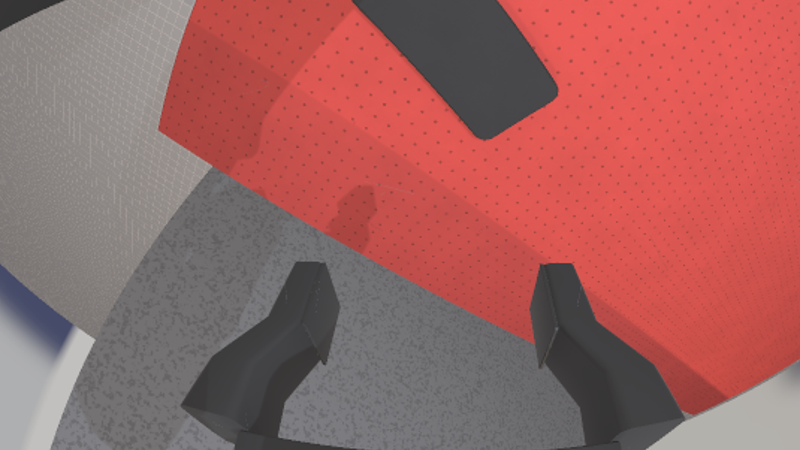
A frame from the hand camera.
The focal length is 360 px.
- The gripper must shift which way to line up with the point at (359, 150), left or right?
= left
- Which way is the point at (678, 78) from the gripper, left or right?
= right
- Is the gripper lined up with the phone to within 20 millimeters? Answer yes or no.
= no
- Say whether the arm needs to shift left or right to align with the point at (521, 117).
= right
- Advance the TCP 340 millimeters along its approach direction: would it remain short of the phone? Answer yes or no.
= no
